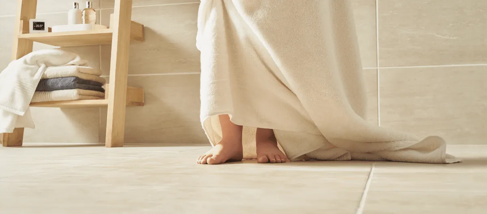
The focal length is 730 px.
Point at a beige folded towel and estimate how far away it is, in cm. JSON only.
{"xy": [66, 95], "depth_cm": 259.4}
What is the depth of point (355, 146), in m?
1.970
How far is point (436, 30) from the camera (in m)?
2.535
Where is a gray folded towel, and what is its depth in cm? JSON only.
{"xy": [68, 84], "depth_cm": 259.4}
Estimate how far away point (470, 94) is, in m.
2.510
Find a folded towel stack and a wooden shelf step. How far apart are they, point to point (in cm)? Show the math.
Folded towel stack: at (70, 84), depth ≈ 259.2 cm
Wooden shelf step: at (82, 36), depth ≈ 268.4 cm
Difference across the image ≈ 18.0 cm
Depth difference = 268.4 - 259.2 = 9.2 cm
Total distance = √(difference across the image² + depth difference²) = √(18.0² + 9.2²) = 20.2 cm
